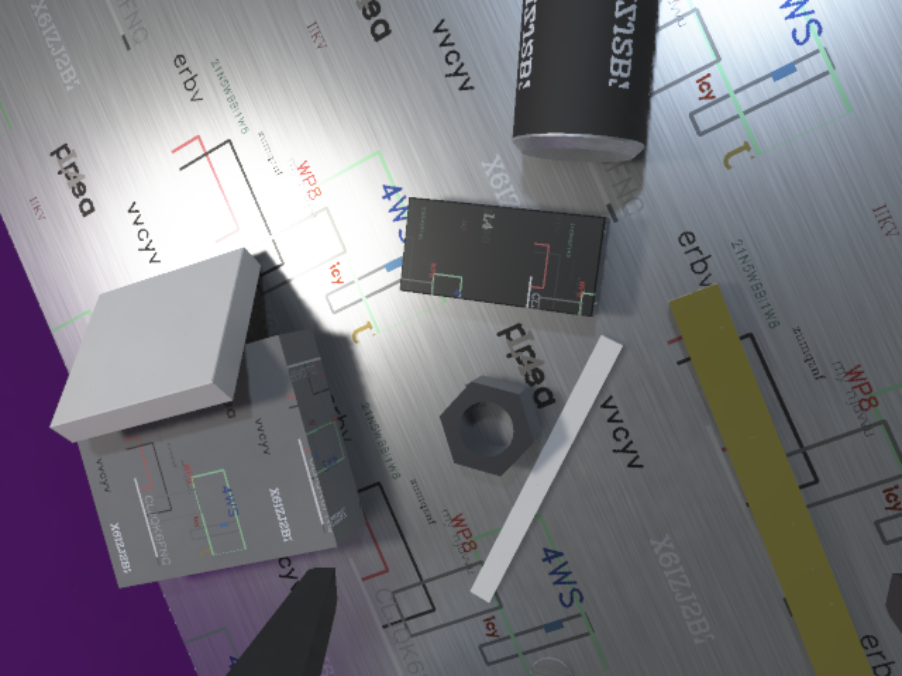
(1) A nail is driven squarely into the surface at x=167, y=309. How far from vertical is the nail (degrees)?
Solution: roughly 43 degrees
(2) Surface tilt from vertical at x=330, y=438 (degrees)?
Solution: roughly 0 degrees
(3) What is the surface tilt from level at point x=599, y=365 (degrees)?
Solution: roughly 0 degrees
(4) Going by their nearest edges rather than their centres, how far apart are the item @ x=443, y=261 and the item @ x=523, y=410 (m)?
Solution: roughly 0.036 m
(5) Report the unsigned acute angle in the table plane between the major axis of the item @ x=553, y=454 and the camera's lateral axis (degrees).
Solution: roughly 65 degrees
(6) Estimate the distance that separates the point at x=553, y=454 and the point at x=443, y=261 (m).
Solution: roughly 0.101 m
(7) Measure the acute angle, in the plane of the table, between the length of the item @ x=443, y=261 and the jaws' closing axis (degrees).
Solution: roughly 7 degrees
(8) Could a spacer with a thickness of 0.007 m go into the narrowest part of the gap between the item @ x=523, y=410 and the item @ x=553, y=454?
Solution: no
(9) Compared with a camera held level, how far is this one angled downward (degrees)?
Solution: roughly 72 degrees
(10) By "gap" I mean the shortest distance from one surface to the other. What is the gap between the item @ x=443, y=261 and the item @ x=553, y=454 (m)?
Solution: roughly 0.009 m
